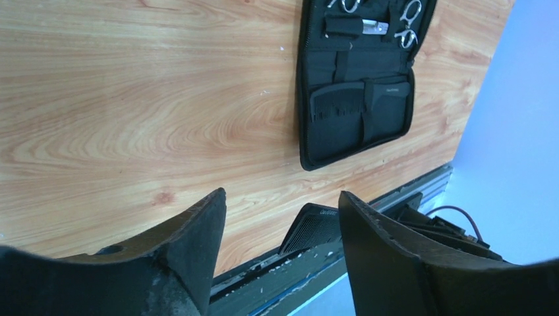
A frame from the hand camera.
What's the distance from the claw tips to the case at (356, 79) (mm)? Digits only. 226
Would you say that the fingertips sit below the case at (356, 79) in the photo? yes
